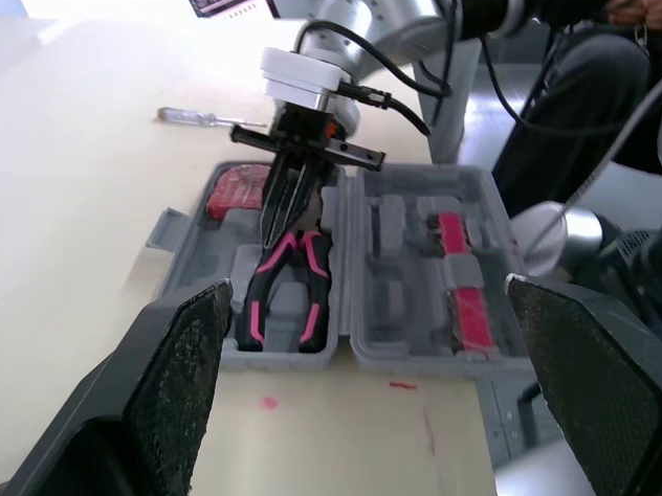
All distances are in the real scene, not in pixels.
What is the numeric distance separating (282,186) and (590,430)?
25.7 cm

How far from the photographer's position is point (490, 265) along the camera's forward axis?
0.303m

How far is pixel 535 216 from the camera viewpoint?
17.51 inches

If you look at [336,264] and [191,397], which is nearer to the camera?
[191,397]

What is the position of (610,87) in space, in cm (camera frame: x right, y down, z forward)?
(53.8, -31.0, 78.9)

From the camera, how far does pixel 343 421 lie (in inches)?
9.23

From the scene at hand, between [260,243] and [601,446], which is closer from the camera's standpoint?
[601,446]

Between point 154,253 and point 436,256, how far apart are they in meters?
0.216

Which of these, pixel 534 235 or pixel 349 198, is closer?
pixel 349 198

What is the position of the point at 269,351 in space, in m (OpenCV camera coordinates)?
(-0.038, 0.065, 0.261)

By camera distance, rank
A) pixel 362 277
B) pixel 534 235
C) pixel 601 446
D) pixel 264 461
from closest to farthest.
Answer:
1. pixel 601 446
2. pixel 264 461
3. pixel 362 277
4. pixel 534 235

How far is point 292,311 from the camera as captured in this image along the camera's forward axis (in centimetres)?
27.4

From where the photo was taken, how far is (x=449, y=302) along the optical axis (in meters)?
0.278

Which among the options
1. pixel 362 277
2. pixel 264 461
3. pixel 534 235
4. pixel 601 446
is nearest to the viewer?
pixel 601 446

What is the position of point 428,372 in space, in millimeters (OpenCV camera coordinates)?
(59, 74, 247)

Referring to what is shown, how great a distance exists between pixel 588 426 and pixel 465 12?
327 millimetres

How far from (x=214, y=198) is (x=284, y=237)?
8.1cm

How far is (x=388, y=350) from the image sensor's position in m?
0.250

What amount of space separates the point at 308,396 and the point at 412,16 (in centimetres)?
27.2

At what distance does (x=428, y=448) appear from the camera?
0.226 meters

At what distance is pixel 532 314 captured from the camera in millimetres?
93

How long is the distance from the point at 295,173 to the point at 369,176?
86 mm

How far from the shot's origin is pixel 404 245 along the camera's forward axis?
1.041ft
